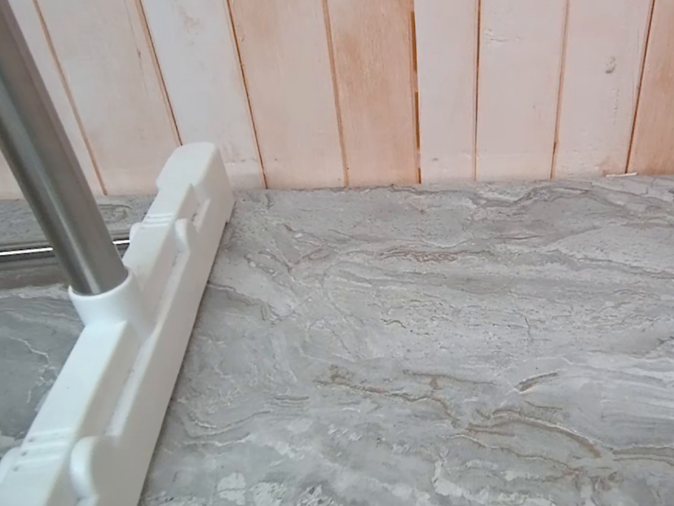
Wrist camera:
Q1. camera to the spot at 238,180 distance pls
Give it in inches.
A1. I'd estimate 20.3 in.

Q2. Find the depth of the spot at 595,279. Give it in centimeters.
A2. Maybe 32.2 cm.

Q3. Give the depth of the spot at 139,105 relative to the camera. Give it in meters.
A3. Approximately 0.508 m.

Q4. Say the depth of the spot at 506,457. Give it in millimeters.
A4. About 225 mm.

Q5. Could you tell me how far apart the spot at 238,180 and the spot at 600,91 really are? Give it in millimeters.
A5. roughly 314 mm

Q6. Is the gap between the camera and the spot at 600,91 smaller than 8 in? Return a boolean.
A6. False

